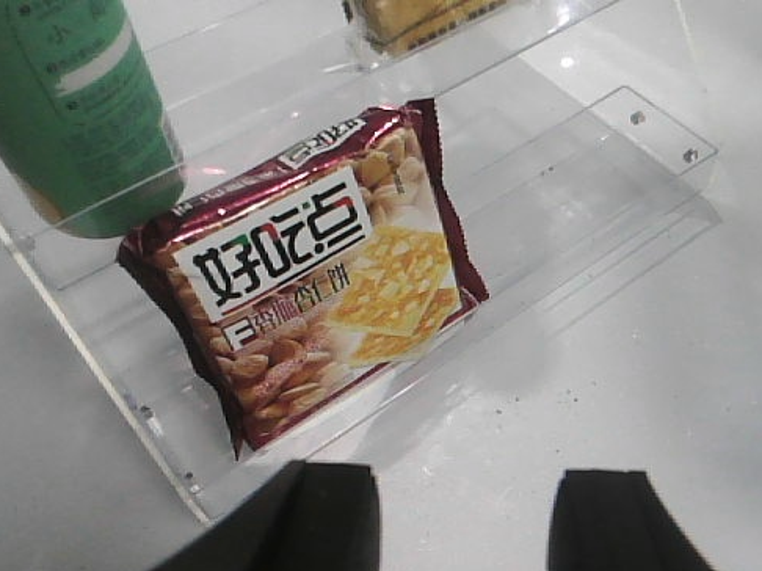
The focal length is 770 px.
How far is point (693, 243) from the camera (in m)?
0.457
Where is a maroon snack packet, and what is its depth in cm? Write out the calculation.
Pixel: (317, 270)
Opposite edges: (186, 344), (446, 196)
Span in the image = √((446 - 186)² + (344 - 196)²) = 299 px
Physical span ≈ 13.4 cm
Depth = focal length · physical span / span in the image = 770 · 13.4 / 299 = 34.5 cm
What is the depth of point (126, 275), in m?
0.445
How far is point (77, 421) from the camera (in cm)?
39.3
